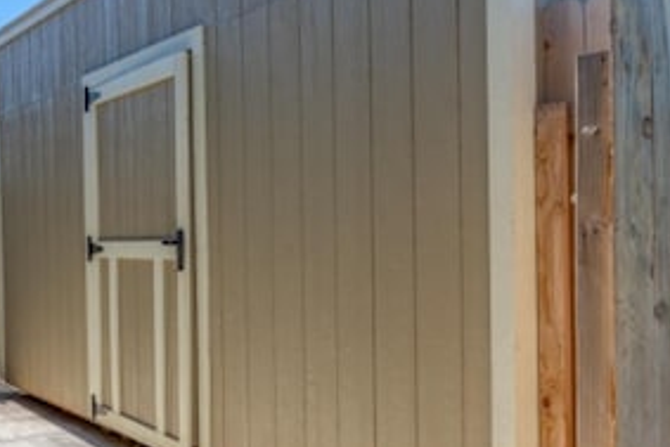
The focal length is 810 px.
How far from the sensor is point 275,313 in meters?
3.33

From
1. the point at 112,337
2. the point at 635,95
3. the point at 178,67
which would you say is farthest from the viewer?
the point at 112,337

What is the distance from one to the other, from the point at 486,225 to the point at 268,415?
1418 millimetres

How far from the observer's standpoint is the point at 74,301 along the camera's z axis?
16.6 ft

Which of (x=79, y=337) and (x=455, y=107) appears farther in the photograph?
(x=79, y=337)

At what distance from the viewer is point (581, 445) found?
1.87 m

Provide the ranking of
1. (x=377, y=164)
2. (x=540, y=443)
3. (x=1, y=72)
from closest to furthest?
(x=540, y=443) < (x=377, y=164) < (x=1, y=72)

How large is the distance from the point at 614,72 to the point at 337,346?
5.18ft

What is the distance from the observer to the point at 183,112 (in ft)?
12.5

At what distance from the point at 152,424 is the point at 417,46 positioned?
8.21 feet

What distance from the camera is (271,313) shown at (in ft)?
11.0

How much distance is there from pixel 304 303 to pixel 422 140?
87 cm

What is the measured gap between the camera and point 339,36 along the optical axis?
3.01m

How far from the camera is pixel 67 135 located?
5.08 meters

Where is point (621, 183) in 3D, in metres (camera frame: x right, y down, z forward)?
(0.64, -0.09, 1.83)

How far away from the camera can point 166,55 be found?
3.94 meters

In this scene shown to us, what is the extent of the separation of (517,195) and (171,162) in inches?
80.8

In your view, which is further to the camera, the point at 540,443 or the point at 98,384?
the point at 98,384

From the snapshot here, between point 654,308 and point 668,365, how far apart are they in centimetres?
14

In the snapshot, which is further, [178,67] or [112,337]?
[112,337]

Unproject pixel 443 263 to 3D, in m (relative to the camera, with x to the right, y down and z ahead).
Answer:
(0.35, 0.13, 2.63)

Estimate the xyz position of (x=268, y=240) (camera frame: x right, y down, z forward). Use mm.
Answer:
(-279, 69, 3364)

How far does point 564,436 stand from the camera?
2348 millimetres
